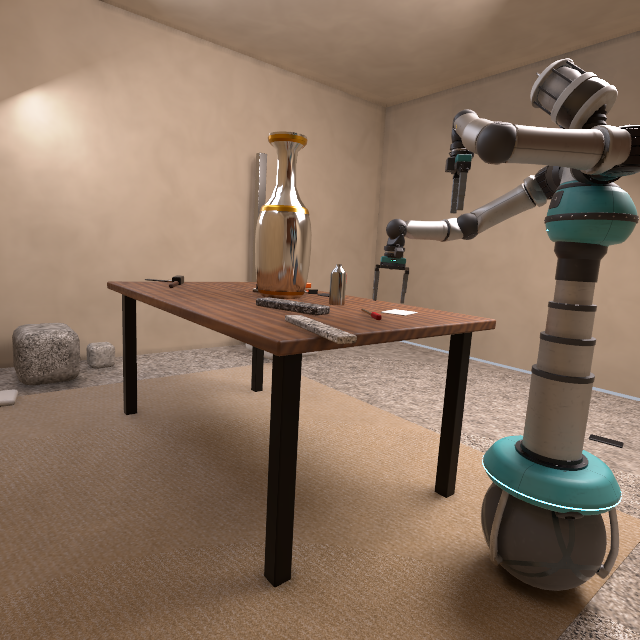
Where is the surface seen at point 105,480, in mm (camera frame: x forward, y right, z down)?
(1725, -862, 645)

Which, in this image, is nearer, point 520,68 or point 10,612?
point 10,612

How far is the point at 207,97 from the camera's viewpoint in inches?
147.87

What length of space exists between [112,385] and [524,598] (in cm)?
259.3

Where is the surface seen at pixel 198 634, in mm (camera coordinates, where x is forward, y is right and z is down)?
(1063, -301, 778)

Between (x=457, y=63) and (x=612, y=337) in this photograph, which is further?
(x=457, y=63)

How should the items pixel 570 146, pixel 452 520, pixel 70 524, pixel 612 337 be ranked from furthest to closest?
1. pixel 612 337
2. pixel 452 520
3. pixel 70 524
4. pixel 570 146

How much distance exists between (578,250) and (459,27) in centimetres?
295.6

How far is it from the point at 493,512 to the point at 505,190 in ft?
11.408

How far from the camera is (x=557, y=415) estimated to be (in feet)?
3.897

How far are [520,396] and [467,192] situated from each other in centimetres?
217.8

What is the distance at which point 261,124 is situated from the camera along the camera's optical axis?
411.5 centimetres

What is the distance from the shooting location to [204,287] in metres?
2.290

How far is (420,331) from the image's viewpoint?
1364mm

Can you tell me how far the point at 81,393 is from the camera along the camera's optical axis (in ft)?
8.828

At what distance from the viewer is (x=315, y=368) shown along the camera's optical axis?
360.1 centimetres

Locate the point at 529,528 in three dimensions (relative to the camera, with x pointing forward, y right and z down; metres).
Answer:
(1.183, 0.577, 0.574)

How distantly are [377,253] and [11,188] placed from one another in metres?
3.685

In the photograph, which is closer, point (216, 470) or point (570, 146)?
point (570, 146)

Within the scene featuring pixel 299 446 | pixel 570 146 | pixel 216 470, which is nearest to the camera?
pixel 570 146

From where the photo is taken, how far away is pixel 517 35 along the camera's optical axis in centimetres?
331.7

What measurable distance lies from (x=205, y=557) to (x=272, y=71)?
4167 millimetres

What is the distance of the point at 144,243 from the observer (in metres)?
3.615
